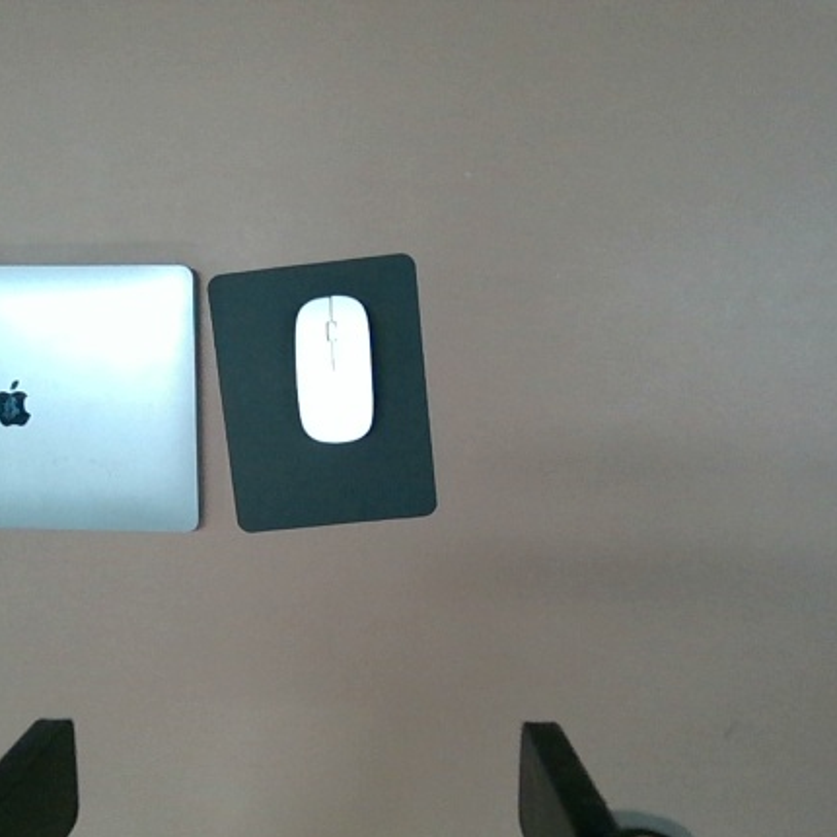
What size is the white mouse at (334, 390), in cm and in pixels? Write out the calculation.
Physical size: about 11.2 cm
Edge pixels: (334, 296), (334, 442)
Apparent size = 442 - 296 = 146 px
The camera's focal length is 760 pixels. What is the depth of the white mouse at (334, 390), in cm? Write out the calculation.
Distance from the camera = focal length * physical size / apparent size = 760 * 11.2 / 146 = 58.3 cm
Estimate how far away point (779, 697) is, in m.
0.630
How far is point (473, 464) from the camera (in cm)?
60.9
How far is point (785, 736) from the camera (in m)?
0.634
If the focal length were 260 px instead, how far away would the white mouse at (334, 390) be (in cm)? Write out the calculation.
Distance from the camera = focal length * physical size / apparent size = 260 * 11.2 / 146 = 19.9 cm
